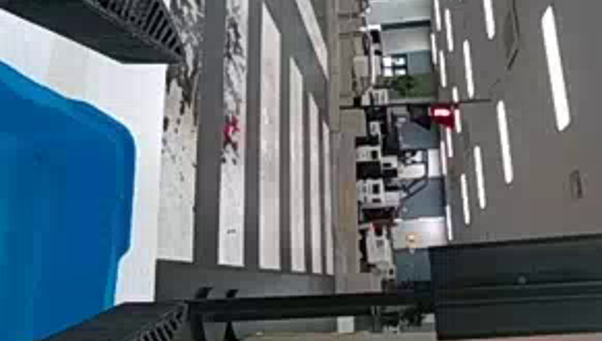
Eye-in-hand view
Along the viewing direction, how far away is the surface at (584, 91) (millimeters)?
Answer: 3563 millimeters
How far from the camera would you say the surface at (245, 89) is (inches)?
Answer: 131.9 inches
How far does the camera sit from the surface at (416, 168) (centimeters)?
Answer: 725.6 centimeters
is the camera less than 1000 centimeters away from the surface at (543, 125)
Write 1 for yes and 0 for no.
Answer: 1
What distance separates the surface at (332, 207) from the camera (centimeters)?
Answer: 670.5 centimeters
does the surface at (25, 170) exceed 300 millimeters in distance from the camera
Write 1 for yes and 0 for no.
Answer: 1
